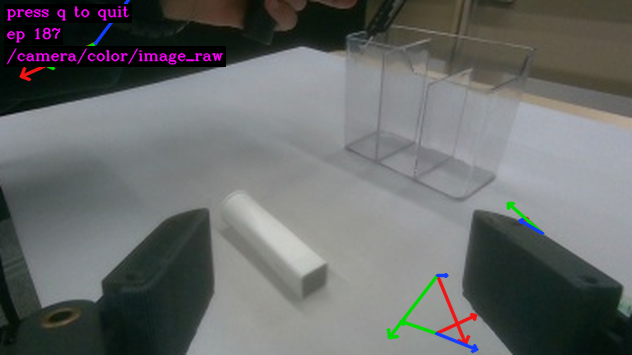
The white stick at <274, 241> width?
2.4 cm.
